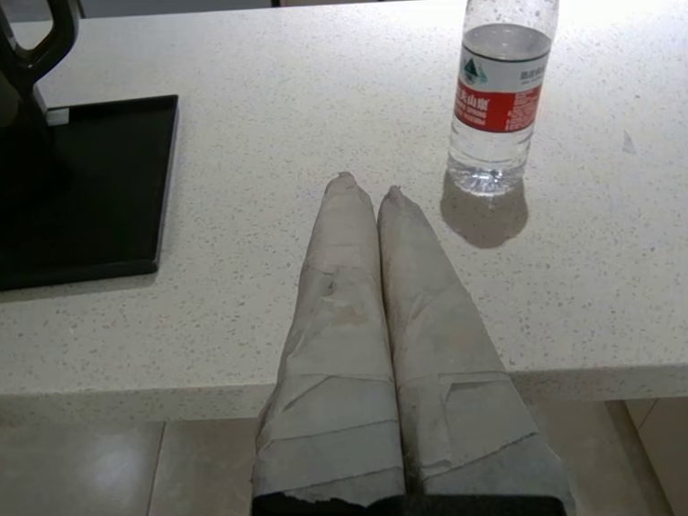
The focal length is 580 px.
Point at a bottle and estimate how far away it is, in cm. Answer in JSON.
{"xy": [502, 78], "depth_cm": 39.5}
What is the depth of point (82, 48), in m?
0.694
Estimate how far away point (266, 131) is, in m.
0.543
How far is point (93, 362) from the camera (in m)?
0.367
